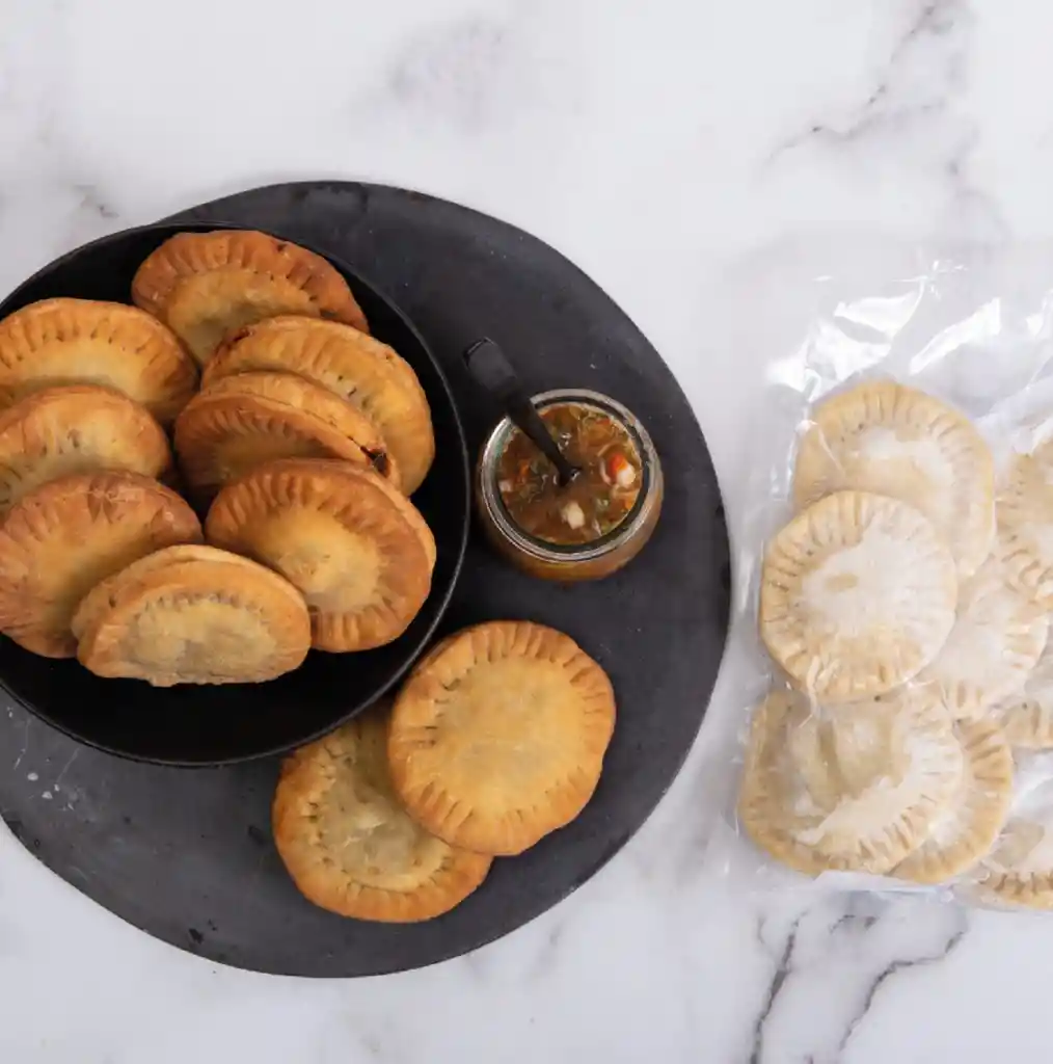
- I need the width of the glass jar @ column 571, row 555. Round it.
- 3in.
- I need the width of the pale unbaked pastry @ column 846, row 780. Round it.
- 4in.
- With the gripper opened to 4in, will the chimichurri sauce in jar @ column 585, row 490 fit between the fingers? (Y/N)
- Y.
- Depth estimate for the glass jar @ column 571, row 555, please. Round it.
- 31in.
